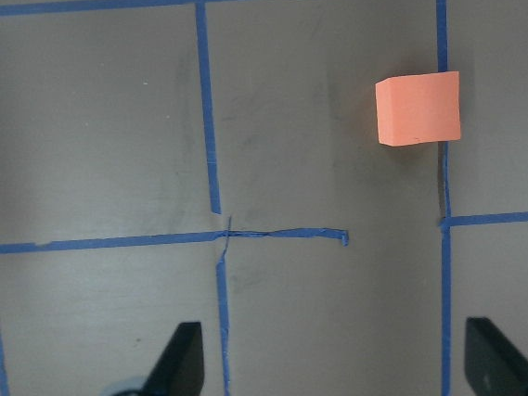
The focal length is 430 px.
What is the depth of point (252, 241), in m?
0.451
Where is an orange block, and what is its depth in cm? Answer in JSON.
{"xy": [419, 104], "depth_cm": 37.6}
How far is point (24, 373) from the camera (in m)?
0.466
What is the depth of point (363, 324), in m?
0.465
